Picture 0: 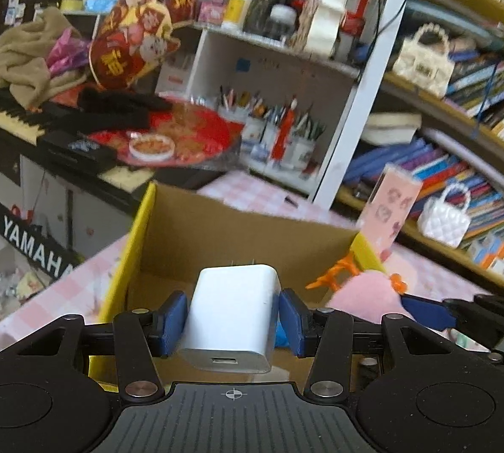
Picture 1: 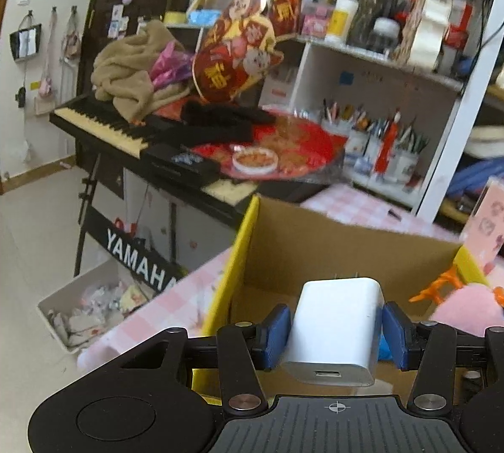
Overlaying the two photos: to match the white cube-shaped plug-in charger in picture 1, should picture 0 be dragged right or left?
right
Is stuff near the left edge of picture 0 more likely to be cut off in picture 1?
no
